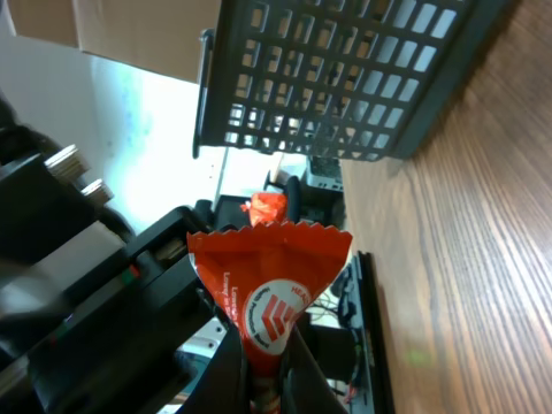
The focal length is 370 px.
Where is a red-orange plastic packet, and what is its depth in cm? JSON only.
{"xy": [267, 211], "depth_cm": 277.0}
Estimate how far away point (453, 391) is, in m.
0.324
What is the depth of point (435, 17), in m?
0.365
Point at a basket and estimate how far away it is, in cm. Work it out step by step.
Location: (331, 74)
Opposite edges: (199, 80), (460, 80)
Apparent size = 460 - 199 = 261 px
Real size ≈ 28.5 cm
Distance from the camera = focal length · real size / apparent size = 370 · 28.5 / 261 = 40.4 cm
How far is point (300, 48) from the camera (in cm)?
37.6
